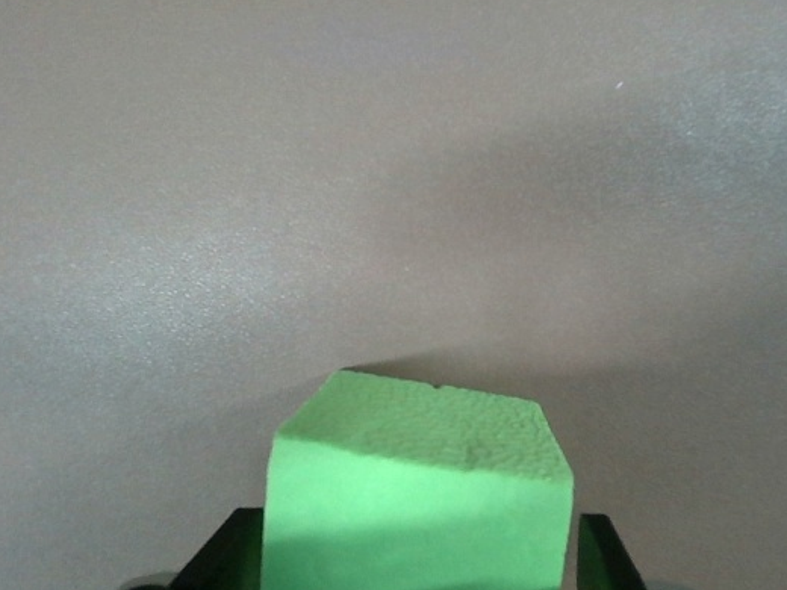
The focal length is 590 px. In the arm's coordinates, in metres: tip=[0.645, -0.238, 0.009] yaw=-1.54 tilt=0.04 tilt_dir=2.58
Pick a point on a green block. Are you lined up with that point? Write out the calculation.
Green block: pixel (418, 516)
Spot straight below the gripper: (422, 547)
Error right in the image ≈ 0.004 m
Error up in the image ≈ 0.031 m
Image right, in the arm's axes = (cos(yaw), sin(yaw)) = (cos(-1.54), sin(-1.54)) = (0.031, -1.000)
Image up, in the arm's axes = (-sin(yaw), cos(yaw)) = (1.000, 0.031)
Move = error right × image right + error up × image up = 0.004 × (0.031, -1.000) + 0.031 × (1.000, 0.031) = (0.031, -0.003) m
Goal = tip + move = (0.645, -0.238) + (0.031, -0.003) = (0.676, -0.241) m
Length of the move = √(0.031² + (-0.003)²) = 0.031 m
Lined up (within 0.02 m)? 0.031 ≥ 0.02, so no
